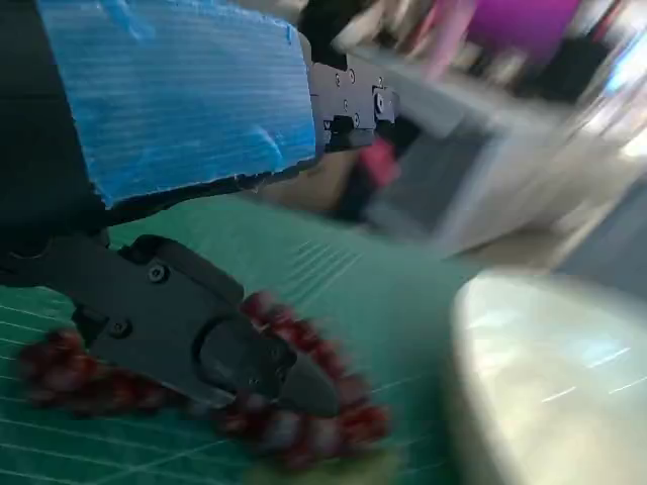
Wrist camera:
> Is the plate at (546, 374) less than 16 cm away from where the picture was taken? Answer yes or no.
No
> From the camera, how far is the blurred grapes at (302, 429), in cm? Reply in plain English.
From where the picture was taken, the blurred grapes at (302, 429) is about 17.7 cm away.
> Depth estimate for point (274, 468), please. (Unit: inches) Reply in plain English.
Relative to the camera, point (274, 468) sits at a depth of 7.2 in.
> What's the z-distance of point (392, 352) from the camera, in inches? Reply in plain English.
The camera is separated from point (392, 352) by 10.8 in.
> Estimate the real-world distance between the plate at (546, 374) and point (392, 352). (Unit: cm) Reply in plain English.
A string stretched from the plate at (546, 374) to point (392, 352) would measure 13.2 cm.
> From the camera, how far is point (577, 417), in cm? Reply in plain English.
Along the camera's viewing axis, point (577, 417) is 27.6 cm out.
